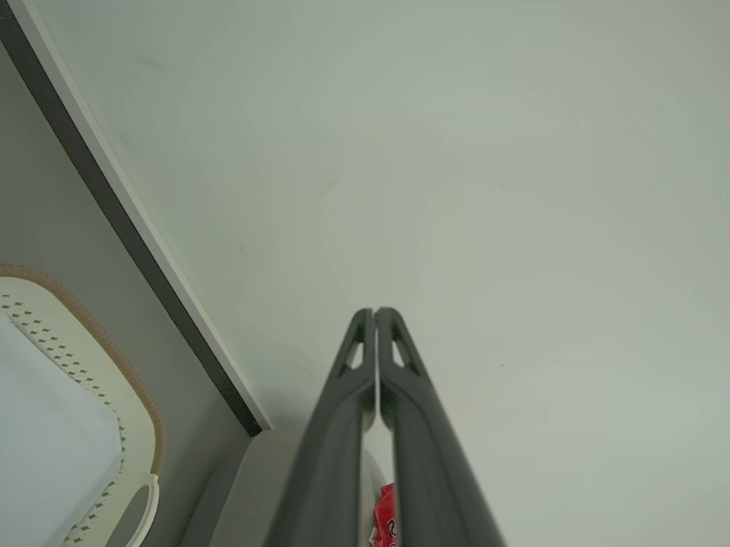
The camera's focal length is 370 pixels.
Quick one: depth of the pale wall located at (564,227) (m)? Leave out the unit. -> 0.553
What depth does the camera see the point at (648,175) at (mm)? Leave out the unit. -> 503
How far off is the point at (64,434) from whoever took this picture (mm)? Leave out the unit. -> 397
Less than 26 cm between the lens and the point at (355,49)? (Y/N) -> N
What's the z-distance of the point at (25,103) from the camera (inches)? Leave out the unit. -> 19.6
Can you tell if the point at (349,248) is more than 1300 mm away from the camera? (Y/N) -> N
